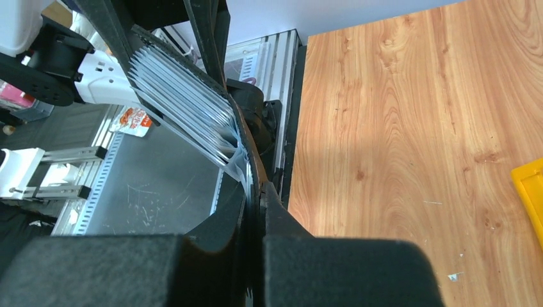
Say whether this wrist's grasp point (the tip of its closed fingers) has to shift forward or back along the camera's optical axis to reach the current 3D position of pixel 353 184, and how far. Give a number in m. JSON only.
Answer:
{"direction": "forward", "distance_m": 0.282}

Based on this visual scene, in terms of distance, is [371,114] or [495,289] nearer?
[495,289]

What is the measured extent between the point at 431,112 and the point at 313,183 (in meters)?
0.219

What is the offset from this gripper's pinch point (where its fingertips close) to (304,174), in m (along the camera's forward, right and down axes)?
(0.325, 0.067, 0.020)

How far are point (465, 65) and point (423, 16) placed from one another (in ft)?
0.472

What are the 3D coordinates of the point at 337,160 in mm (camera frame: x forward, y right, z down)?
(461, 115, 14)

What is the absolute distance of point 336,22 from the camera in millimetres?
617

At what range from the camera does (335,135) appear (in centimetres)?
48.4

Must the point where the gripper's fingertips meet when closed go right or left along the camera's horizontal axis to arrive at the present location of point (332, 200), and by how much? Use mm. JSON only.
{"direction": "right", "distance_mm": 105}

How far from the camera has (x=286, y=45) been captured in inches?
25.38

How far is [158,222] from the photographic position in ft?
1.807

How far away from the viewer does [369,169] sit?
1.422ft

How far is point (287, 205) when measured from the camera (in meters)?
0.462

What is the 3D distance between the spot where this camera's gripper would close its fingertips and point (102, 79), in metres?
0.330

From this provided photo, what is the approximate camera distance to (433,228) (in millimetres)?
362

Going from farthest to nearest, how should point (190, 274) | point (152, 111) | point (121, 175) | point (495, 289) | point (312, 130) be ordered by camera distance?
point (121, 175) > point (312, 130) > point (495, 289) > point (152, 111) > point (190, 274)

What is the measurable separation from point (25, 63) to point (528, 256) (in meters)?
0.646

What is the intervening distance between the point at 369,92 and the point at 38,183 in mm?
912

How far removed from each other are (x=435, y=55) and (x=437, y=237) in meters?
0.313

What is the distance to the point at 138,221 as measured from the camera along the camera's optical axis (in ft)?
1.881

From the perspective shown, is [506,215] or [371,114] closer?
[506,215]

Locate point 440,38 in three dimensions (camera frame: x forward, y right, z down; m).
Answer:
(0.488, 0.307, -0.204)

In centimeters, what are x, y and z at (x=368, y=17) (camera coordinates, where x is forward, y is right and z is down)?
(59.0, 21.5, -29.0)

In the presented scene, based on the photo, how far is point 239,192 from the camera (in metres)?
0.120

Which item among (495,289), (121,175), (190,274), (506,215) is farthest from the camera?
(121,175)

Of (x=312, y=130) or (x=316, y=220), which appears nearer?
(x=316, y=220)

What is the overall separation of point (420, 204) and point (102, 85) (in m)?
0.465
